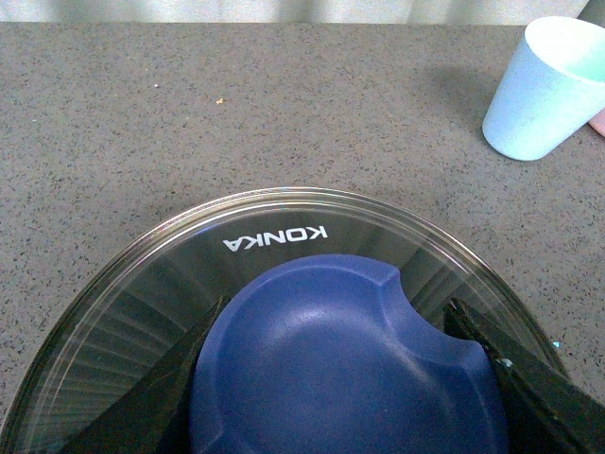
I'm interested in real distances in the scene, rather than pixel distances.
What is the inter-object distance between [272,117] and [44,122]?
171 millimetres

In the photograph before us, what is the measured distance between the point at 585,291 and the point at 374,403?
241mm

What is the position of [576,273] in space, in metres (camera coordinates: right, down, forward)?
(0.185, 0.028, 0.253)

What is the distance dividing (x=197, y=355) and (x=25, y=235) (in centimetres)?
21.1

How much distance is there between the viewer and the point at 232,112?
304 mm

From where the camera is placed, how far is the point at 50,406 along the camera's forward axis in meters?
0.108

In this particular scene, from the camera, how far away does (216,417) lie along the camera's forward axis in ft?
0.221

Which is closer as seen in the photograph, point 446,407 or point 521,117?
point 446,407

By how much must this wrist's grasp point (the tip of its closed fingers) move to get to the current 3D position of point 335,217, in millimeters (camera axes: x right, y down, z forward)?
(4, -27, 45)

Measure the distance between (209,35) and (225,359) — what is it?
366 mm

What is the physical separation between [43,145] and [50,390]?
0.222 metres

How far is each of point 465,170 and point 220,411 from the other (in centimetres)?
27.8

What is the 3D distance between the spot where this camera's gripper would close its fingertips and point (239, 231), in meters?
0.055

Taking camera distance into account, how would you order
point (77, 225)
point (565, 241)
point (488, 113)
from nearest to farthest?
point (77, 225), point (565, 241), point (488, 113)

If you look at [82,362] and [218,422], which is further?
[82,362]

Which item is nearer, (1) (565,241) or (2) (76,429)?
(2) (76,429)

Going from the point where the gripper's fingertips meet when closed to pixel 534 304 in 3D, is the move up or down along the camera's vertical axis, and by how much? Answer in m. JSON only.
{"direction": "down", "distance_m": 0.024}

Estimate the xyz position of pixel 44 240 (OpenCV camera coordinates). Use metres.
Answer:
(-0.155, 0.005, 0.226)

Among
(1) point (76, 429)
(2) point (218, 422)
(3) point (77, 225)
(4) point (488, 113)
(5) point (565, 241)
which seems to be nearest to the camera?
(2) point (218, 422)

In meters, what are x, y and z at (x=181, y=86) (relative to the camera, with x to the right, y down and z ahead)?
(-0.101, -0.123, 0.316)

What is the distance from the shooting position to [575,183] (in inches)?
11.82

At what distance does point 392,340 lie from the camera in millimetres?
82

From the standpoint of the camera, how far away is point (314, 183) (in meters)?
0.270

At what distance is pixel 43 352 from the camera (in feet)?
0.368

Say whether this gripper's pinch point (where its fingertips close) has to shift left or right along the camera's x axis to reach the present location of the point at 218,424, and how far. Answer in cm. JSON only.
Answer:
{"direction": "left", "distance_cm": 2.4}

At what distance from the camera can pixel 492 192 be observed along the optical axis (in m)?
0.285

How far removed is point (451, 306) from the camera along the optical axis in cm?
9.4
